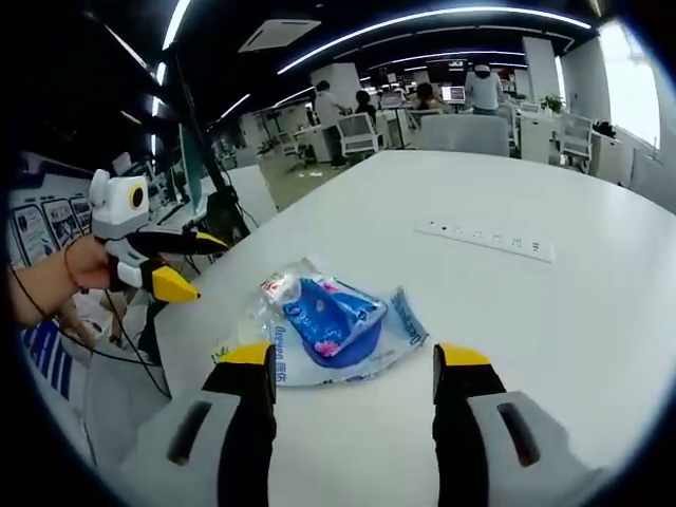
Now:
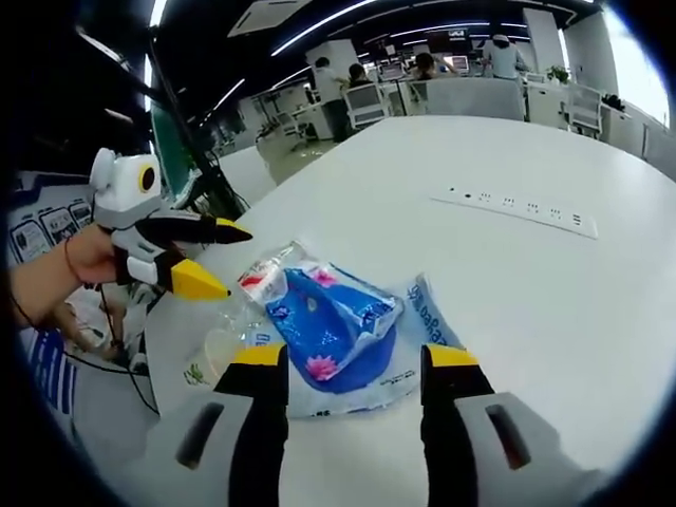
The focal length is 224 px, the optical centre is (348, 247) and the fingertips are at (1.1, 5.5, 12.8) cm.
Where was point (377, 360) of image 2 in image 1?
[367, 343]
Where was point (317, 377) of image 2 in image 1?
[324, 355]
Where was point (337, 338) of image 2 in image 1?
[338, 329]
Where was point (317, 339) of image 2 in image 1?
[323, 330]
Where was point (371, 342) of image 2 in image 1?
[363, 331]
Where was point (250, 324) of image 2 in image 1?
[269, 320]
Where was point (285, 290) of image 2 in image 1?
[299, 295]
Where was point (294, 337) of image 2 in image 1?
[305, 328]
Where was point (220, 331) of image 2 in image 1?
[246, 323]
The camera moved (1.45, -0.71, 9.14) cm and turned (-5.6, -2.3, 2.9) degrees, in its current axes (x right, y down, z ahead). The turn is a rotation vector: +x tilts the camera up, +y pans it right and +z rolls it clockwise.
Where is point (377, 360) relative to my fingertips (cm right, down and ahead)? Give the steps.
Match in image 1: (367, 343)
Lens distortion: small
Corrected for the turn = (367, 343) rotated by (5.6, 2.3, -2.9) degrees = (379, 317)
Disparity in y = 317 - 360 = -43 px
Pixels from centre = 317 - 247 = 70 px
Depth = (focal length * move down - pixels from centre * move ahead) / disparity = (224 * (-0.71) - 70 * 9.14) / (-43) = (-159.04 - 639.8) / (-43) = -798.84 / (-43) = 18.6 cm
Right of the camera ~ 2.7 cm
Down from the camera ~ 10.4 cm
From the fingertips = (right, down, depth) - fingertips = (2.7, 10.4, 18.6) - (1.1, 5.5, 12.8) = (1.6, 4.9, 5.8) cm
Between the fingers? no
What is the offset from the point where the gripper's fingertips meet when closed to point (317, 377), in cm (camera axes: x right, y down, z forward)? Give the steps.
Match in image 1: (324, 355)
Lens distortion: too large to triangulate
Depth by eye ~ 17.0 cm
Right of the camera ~ -2.7 cm
Down from the camera ~ 11.4 cm
From the fingertips = (right, down, depth) - fingertips = (-2.7, 11.4, 17.0) - (1.1, 5.5, 12.8) = (-3.8, 5.9, 4.2) cm
Between the fingers? no
